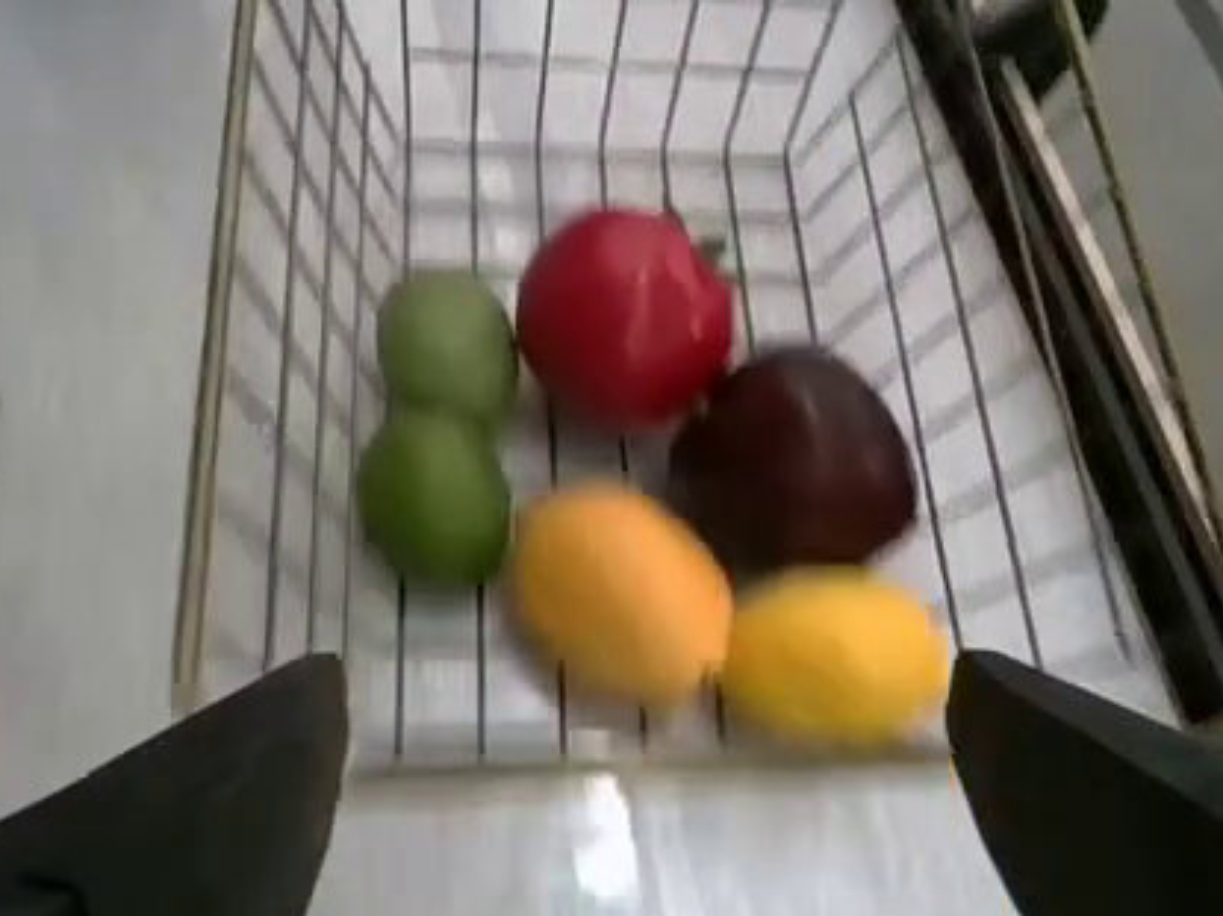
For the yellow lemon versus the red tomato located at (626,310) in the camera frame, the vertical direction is down.
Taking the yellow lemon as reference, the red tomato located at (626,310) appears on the left side in the photo.
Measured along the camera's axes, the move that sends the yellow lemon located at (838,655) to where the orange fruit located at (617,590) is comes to 6 cm left, 2 cm up and 0 cm back.
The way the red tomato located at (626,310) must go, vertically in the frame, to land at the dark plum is down.
